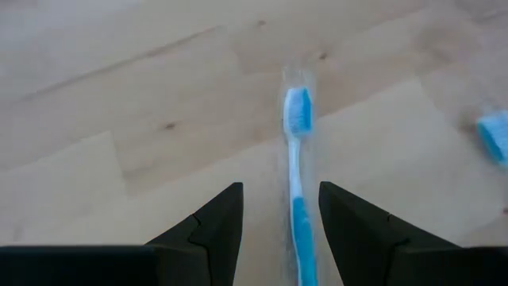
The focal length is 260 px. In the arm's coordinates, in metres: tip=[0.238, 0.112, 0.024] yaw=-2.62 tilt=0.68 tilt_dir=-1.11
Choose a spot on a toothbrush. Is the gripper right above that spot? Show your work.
Toothbrush: at (297, 118)
Spot straight below the gripper: (271, 201)
Error right in the image ≈ 0.017 m
Error up in the image ≈ 0.049 m
Image right, in the arm's axes = (cos(yaw), sin(yaw)) = (cos(-2.62), sin(-2.62)) = (-0.867, -0.498)
Image up, in the arm's axes = (-sin(yaw), cos(yaw)) = (0.498, -0.867)
Move = error right × image right + error up × image up = 0.017 × (-0.867, -0.498) + 0.049 × (0.498, -0.867) = (0.010, -0.051) m
Target = tip + move = (0.238, 0.112) + (0.010, -0.051) = (0.248, 0.061) m
Distance to move = √(0.010² + (-0.051)²) = 0.052 m
Lined up (within 0.02 m)? 0.052 ≥ 0.02, so no
